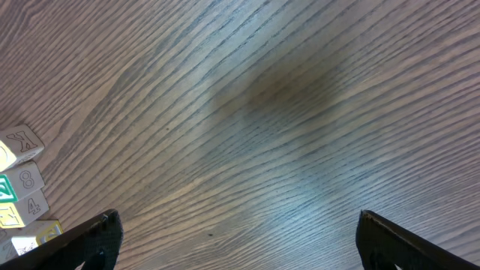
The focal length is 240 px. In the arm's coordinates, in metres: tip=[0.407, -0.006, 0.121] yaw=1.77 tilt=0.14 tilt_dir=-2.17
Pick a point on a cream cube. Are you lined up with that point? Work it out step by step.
Cream cube: at (20, 143)
Spot straight below the gripper: (253, 127)
Gap right in the picture ≈ -0.222 m
Gap up in the picture ≈ -0.018 m
Picture right, in the arm's axes = (cos(yaw), sin(yaw)) = (cos(1.77), sin(1.77)) = (-0.198, 0.980)
Picture up, in the arm's axes = (-sin(yaw), cos(yaw)) = (-0.980, -0.198)
Move = gap right * picture right + gap up * picture up = -0.222 * (-0.198, 0.980) + (-0.018) * (-0.980, -0.198) = (0.062, -0.214) m
New position = tip + move = (0.407, -0.006) + (0.062, -0.214) = (0.469, -0.220) m
Distance to move = sqrt(0.062^2 + (-0.214)^2) = 0.223 m
Lined up (within 0.02 m)? 0.223 >= 0.02, so no
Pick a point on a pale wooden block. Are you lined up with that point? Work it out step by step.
Pale wooden block: at (20, 212)
Spot straight below the gripper: (253, 127)
Gap right in the picture ≈ -0.235 m
Gap up in the picture ≈ -0.091 m
Picture right, in the arm's axes = (cos(yaw), sin(yaw)) = (cos(1.77), sin(1.77)) = (-0.198, 0.980)
Picture up, in the arm's axes = (-sin(yaw), cos(yaw)) = (-0.980, -0.198)
Move = gap right * picture right + gap up * picture up = -0.235 * (-0.198, 0.980) + (-0.091) * (-0.980, -0.198) = (0.136, -0.212) m
New position = tip + move = (0.407, -0.006) + (0.136, -0.212) = (0.543, -0.218) m
Distance to move = sqrt(0.136^2 + (-0.212)^2) = 0.252 m
Lined up (within 0.02 m)? 0.252 >= 0.02, so no
